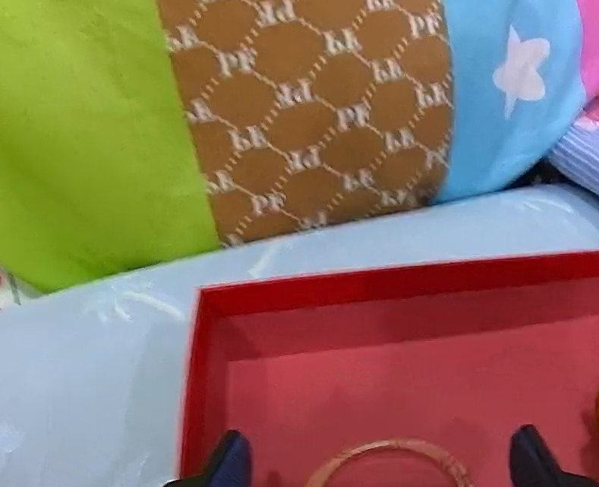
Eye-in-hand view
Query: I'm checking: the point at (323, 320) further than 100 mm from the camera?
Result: yes
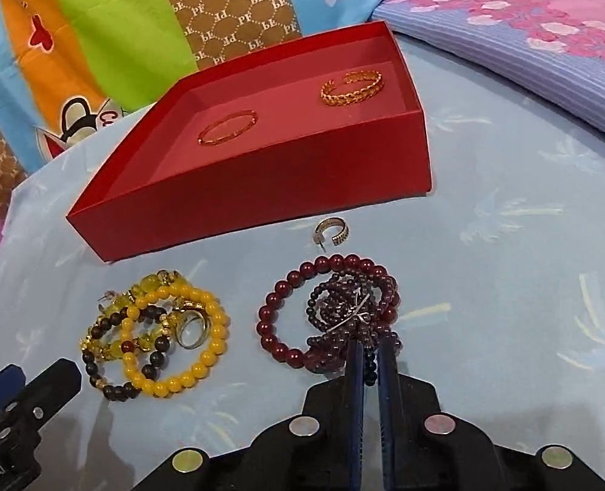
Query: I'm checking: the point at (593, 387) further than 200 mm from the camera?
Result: no
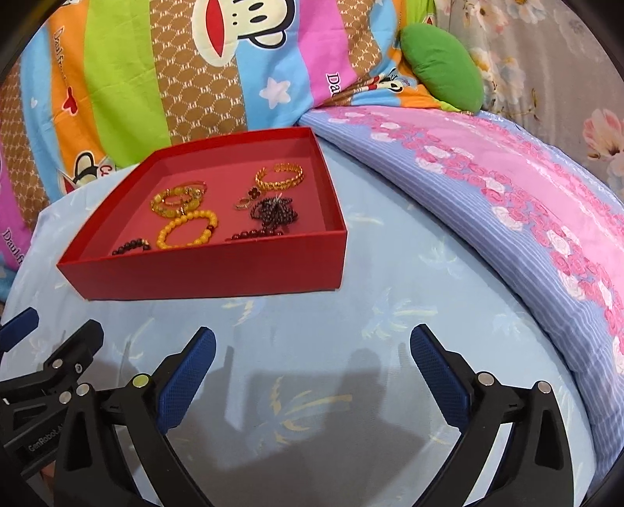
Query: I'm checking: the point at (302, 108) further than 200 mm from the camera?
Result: yes
